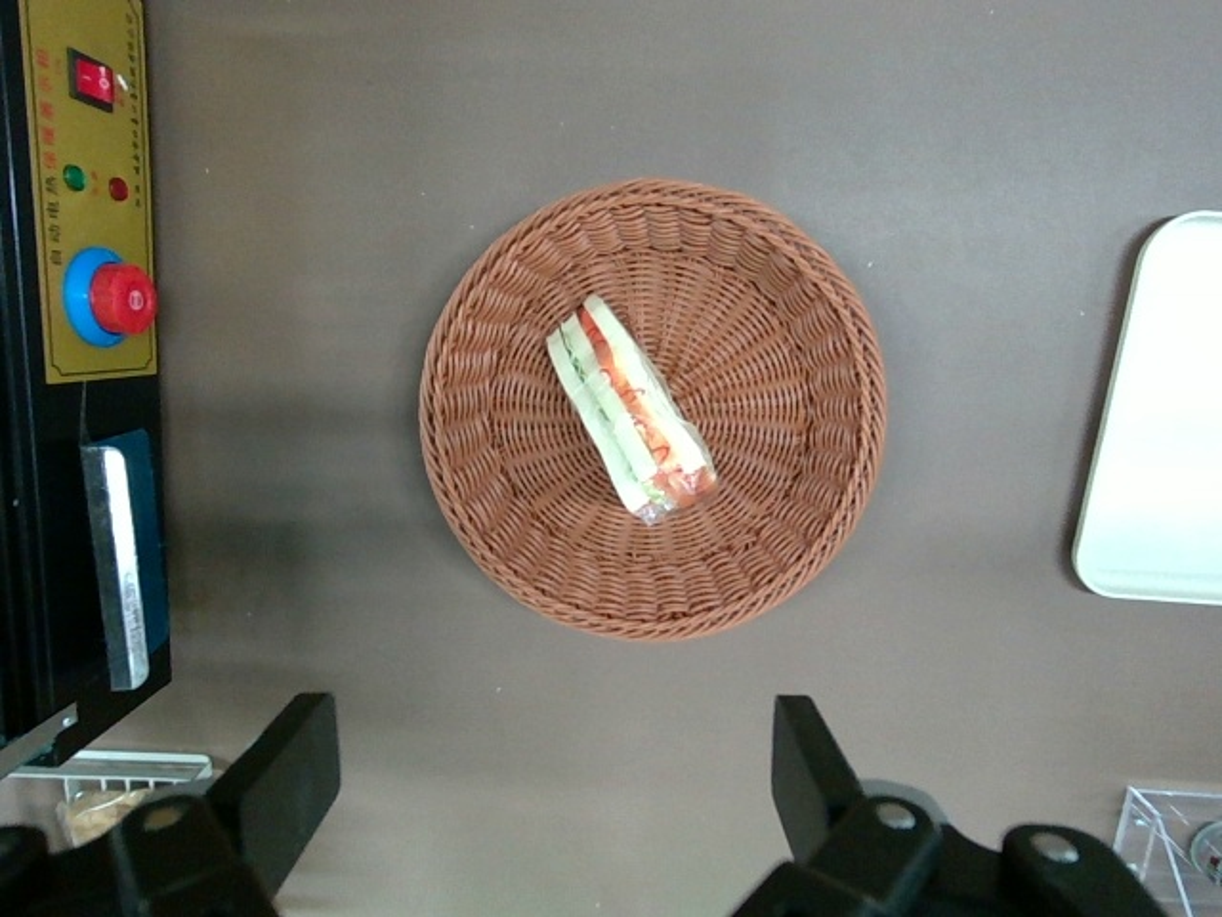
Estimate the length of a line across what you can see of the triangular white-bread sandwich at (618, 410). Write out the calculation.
Real size ≈ 5.3 cm
Opposite edges: (586, 427), (666, 387)
Size in the image = √((666 - 586)² + (427 - 387)²) = 89 px
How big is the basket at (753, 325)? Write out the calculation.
Real size ≈ 29.8 cm
Opposite edges: (421, 409), (883, 409)
Size in the image = 883 - 421 = 462 px
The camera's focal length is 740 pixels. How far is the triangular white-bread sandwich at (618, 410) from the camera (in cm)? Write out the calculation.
Distance from the camera = focal length · real size / size in the image = 740 · 5.3 / 89 = 44.1 cm
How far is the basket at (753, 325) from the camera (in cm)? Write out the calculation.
Distance from the camera = focal length · real size / size in the image = 740 · 29.8 / 462 = 47.7 cm
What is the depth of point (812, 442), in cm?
51.4
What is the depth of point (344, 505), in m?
0.551
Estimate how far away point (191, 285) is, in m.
0.519
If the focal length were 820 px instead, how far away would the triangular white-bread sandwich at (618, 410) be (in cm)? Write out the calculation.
Distance from the camera = focal length · real size / size in the image = 820 · 5.3 / 89 = 48.8 cm
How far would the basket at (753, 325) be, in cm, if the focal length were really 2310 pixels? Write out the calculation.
Distance from the camera = focal length · real size / size in the image = 2310 · 29.8 / 462 = 149.0 cm
